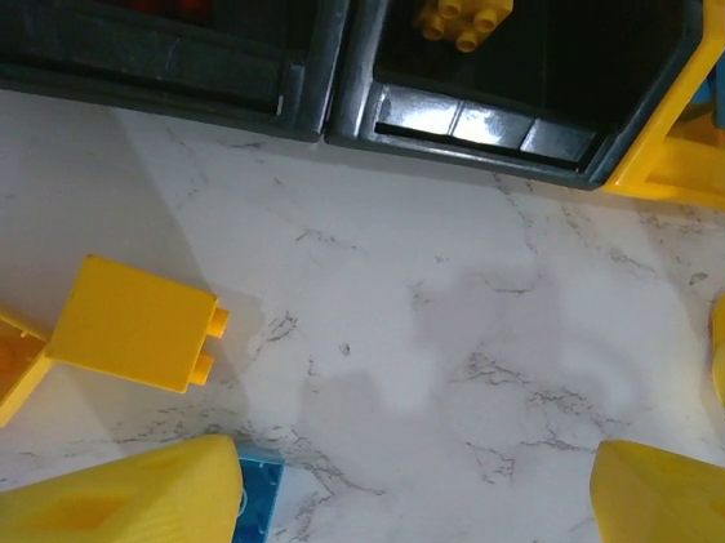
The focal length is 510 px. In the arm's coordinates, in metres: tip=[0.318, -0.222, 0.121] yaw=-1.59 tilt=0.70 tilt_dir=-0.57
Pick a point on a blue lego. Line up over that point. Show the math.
Blue lego: pixel (259, 507)
Where the gripper would land: (302, 399)
Error right in the picture ~ -0.017 m
Error up in the picture ~ -0.033 m
Picture right, in the arm's axes = (cos(yaw), sin(yaw)) = (cos(-1.59), sin(-1.59)) = (-0.019, -1.000)
Picture up, in the arm's axes = (-sin(yaw), cos(yaw)) = (1.000, -0.019)
Move = error right * picture right + error up * picture up = -0.017 * (-0.019, -1.000) + (-0.033) * (1.000, -0.019) = (-0.033, 0.018) m
New position = tip + move = (0.318, -0.222) + (-0.033, 0.018) = (0.285, -0.204) m
Distance to move = sqrt((-0.033)**2 + 0.018**2) = 0.038 m
Lined up before moving (within 0.02 m)? 0.038 >= 0.02, so no
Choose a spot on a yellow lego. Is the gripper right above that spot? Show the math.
Yellow lego: pixel (136, 324)
Where the gripper would land: (302, 399)
Error right in the picture ~ -0.056 m
Error up in the picture ~ 0.027 m
Picture right, in the arm's axes = (cos(yaw), sin(yaw)) = (cos(-1.59), sin(-1.59)) = (-0.019, -1.000)
Picture up, in the arm's axes = (-sin(yaw), cos(yaw)) = (1.000, -0.019)
Move = error right * picture right + error up * picture up = -0.056 * (-0.019, -1.000) + 0.027 * (1.000, -0.019) = (0.028, 0.055) m
New position = tip + move = (0.318, -0.222) + (0.028, 0.055) = (0.346, -0.167) m
Distance to move = sqrt(0.028**2 + 0.055**2) = 0.062 m
Lined up (within 0.02 m)? 0.062 >= 0.02, so no
